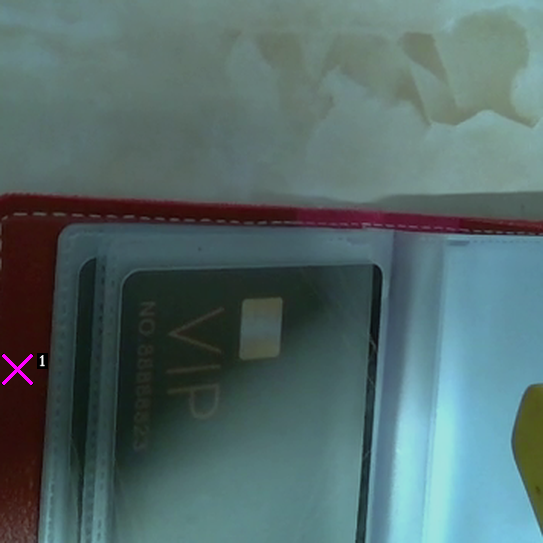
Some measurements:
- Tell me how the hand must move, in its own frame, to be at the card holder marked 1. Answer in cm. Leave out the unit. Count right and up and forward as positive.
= [-3.2, +0.4, +0.4]
